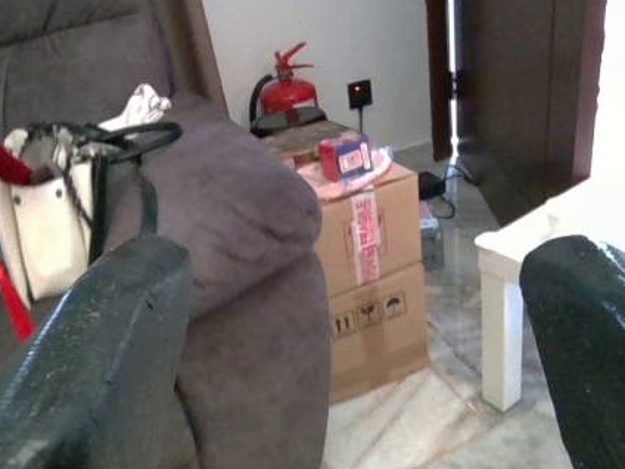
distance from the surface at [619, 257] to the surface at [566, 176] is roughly 111.5 cm
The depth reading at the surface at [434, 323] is 130.3 cm.
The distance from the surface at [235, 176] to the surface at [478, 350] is 71.2 cm.
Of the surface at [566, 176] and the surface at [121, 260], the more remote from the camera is the surface at [566, 176].
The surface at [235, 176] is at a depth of 73.8 cm.
